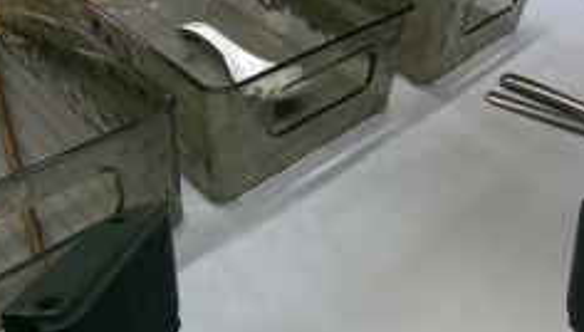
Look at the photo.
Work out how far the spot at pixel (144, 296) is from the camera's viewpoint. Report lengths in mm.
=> 85 mm.
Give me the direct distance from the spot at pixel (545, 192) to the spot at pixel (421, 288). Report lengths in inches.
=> 4.6 in.
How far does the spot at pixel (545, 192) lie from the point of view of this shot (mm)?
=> 322 mm.
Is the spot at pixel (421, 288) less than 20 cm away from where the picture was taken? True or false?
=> False.
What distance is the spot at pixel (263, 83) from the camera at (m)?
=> 0.260 m.
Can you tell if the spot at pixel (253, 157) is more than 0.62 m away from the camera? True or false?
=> False.
